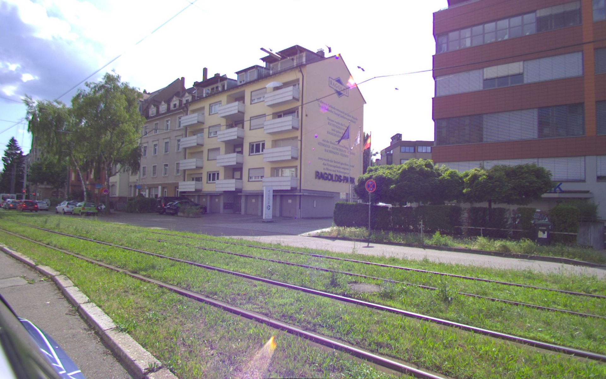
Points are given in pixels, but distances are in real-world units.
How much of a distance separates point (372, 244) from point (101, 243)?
10679 millimetres

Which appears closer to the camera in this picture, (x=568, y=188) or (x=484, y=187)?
(x=484, y=187)

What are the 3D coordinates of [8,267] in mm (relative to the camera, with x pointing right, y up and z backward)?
(-6126, -1609, -6648)

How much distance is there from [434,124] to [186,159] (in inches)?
1217

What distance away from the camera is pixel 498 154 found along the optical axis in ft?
92.3

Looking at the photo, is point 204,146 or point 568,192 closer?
point 568,192

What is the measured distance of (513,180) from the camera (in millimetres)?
15163

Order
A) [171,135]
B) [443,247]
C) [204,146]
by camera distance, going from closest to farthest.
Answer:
[443,247]
[204,146]
[171,135]

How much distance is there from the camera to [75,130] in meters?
34.5

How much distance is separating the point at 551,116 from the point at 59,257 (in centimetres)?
3380

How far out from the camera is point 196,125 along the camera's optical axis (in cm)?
4060

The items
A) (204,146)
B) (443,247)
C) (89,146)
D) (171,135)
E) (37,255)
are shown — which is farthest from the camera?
(171,135)

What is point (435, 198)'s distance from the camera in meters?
18.3

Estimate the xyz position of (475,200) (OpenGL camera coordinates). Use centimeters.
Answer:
(914, -58, -1623)

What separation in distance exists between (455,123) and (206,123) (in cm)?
2865

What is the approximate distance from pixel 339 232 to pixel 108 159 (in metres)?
30.9

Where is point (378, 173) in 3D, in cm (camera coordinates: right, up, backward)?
(455, 82, -1793)

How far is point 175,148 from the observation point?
44379 mm

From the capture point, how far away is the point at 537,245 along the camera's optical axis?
11267mm

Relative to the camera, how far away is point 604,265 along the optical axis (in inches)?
385

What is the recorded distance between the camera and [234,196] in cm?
3799

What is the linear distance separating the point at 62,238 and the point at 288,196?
21.0 metres

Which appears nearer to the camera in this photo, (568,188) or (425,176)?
(425,176)
